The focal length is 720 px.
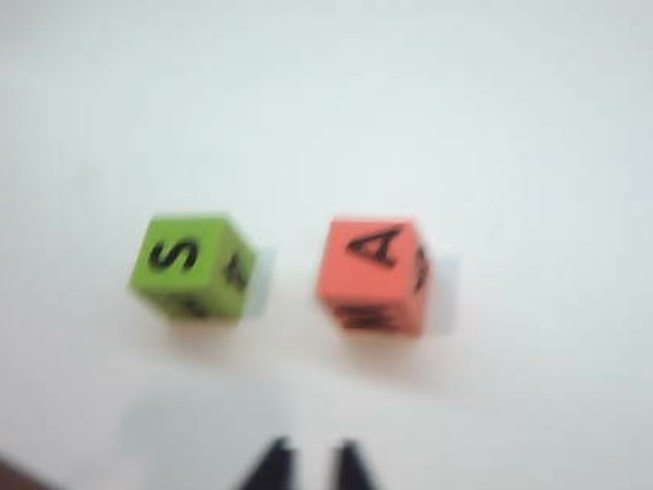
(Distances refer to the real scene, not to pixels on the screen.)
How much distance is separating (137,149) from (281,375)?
23.6cm

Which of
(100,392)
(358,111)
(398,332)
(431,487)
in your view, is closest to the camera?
(431,487)

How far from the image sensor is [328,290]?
0.388m

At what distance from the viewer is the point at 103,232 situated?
0.535 m

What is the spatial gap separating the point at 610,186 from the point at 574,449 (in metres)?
0.159

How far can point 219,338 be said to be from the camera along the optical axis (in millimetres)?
459

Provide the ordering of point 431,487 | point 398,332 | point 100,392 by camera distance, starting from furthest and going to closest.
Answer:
point 100,392 > point 398,332 > point 431,487

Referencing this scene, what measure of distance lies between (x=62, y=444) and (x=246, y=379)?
118 mm

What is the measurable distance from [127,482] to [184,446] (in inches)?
1.45

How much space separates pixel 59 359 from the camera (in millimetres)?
491

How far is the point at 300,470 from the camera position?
0.400 meters

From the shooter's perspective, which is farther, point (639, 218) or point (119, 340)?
point (119, 340)

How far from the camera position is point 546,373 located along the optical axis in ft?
1.251

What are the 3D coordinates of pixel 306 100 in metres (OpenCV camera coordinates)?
(-0.015, -0.109, 0.542)

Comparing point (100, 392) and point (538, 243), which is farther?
point (100, 392)

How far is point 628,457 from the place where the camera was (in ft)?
1.142

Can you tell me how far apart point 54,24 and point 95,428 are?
16.37 inches

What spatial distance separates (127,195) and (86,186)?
4.1cm

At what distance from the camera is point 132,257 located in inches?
20.29

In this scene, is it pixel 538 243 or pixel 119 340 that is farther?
pixel 119 340

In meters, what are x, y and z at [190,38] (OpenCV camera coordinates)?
(-0.117, -0.178, 0.624)

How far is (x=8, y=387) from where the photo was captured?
19.34 inches

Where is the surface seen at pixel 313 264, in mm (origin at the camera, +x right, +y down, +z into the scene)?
(-8, 12, 465)
